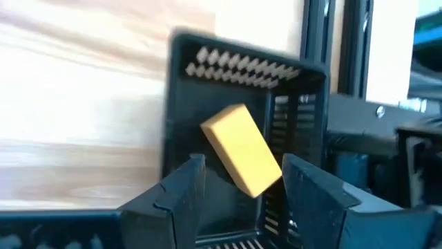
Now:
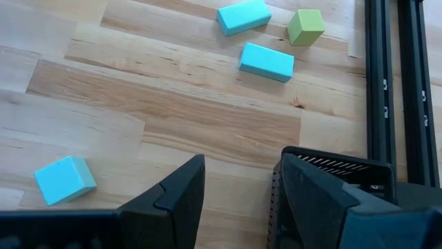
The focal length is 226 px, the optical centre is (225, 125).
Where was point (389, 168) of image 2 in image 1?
[325, 74]
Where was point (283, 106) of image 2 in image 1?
out of view
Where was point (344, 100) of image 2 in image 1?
out of view
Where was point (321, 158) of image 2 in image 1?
[237, 54]
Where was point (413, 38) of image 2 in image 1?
out of view
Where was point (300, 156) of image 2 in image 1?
[206, 52]
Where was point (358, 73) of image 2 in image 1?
out of view
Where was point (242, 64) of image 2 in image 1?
out of view
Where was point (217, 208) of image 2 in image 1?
[87, 139]
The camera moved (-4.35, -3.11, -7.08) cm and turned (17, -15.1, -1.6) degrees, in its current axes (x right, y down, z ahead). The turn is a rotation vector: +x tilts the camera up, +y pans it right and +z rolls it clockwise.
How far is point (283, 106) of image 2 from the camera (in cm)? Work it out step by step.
Same point in image 1: out of view, so can't triangulate
Depth: about 27.0 cm
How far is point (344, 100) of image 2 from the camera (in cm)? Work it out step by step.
Same point in image 1: out of view, so can't triangulate
Depth: about 28.7 cm
